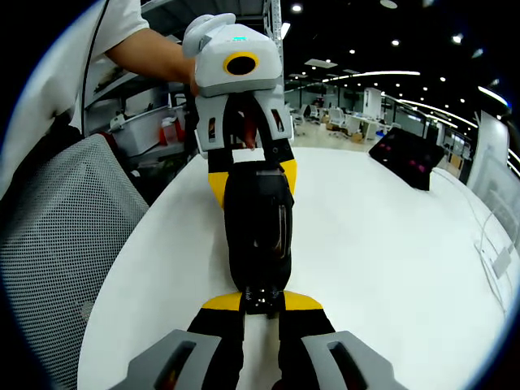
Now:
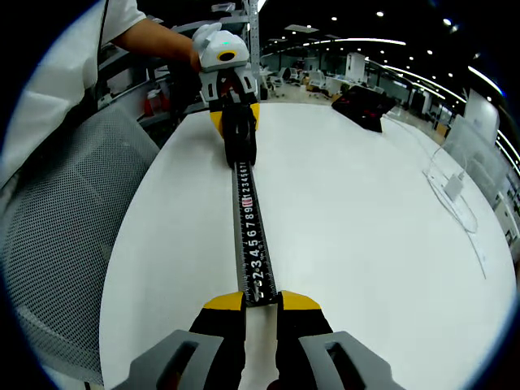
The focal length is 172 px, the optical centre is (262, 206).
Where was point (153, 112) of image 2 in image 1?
[167, 142]
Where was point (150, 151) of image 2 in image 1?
[136, 208]
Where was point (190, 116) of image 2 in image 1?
[199, 157]
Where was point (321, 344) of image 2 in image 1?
on the gripper
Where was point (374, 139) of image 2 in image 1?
[428, 206]
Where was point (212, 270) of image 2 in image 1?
out of view
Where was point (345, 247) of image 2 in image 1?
out of view
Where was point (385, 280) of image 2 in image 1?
out of view
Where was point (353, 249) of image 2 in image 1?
out of view
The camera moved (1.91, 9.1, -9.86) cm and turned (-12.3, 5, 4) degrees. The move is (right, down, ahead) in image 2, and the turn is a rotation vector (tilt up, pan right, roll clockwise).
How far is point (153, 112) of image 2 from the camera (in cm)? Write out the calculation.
Match in image 1: (167, 142)
Lens distortion: too large to triangulate
Depth ~ 92.9 cm
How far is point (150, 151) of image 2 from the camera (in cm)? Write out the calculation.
Match in image 1: (136, 208)
Lens distortion: too large to triangulate
Depth ~ 31.2 cm
